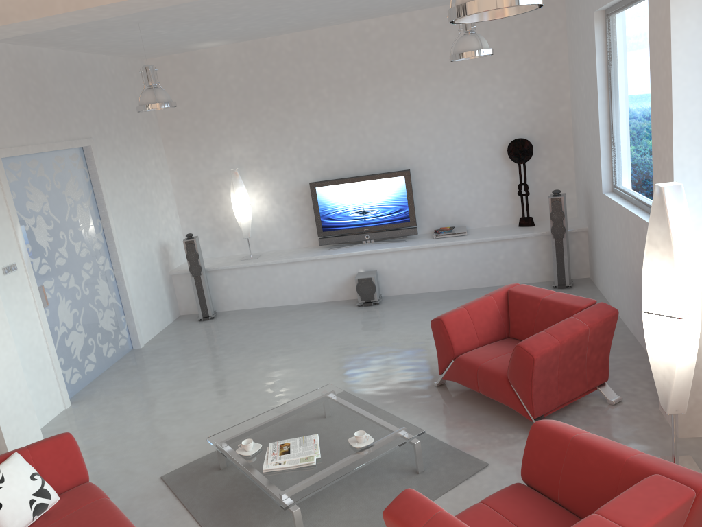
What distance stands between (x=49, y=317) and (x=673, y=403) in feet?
18.1

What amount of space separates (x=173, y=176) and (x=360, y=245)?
2.90 m

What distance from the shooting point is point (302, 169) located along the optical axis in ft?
27.5

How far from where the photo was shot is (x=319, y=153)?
8276mm

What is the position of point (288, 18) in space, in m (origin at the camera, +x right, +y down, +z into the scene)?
(-0.69, -2.72, 6.78)

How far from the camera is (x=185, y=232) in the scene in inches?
350

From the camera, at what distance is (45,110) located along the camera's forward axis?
619 centimetres

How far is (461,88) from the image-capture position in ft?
25.5

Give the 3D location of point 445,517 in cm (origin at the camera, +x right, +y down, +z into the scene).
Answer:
(40, 108, 258)

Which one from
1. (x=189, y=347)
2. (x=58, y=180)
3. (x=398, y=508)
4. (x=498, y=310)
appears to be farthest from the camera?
(x=189, y=347)

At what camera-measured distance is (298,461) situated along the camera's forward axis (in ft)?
12.7

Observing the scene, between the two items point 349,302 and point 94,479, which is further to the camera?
point 349,302

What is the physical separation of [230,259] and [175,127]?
1.99m

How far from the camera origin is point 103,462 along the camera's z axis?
192 inches

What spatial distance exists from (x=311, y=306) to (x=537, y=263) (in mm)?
2958

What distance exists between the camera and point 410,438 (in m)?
4.00

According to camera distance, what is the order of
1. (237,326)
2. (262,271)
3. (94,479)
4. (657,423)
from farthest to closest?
(262,271)
(237,326)
(94,479)
(657,423)

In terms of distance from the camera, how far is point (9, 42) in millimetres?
5724

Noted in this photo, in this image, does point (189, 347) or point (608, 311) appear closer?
point (608, 311)

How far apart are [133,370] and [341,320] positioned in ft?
7.98

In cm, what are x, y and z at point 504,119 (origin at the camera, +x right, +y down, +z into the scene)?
(196, -185, 779)

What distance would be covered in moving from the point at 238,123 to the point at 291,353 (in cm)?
350

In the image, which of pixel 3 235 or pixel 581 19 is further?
pixel 581 19
